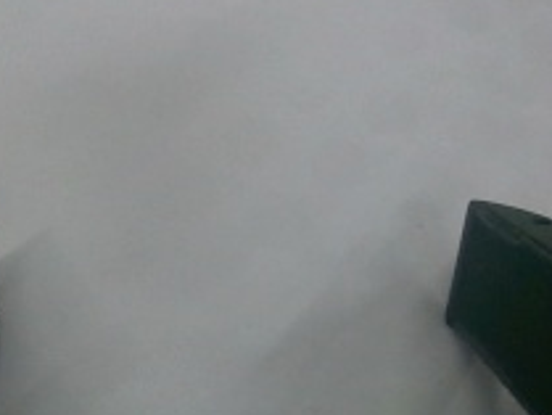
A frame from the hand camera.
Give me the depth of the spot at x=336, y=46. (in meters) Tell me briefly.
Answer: The spot at x=336, y=46 appears at a camera distance of 0.135m.
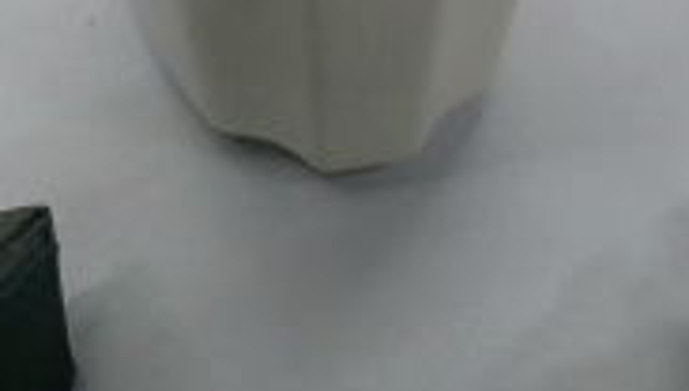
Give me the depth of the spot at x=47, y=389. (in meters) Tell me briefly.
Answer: The spot at x=47, y=389 appears at a camera distance of 0.086m.
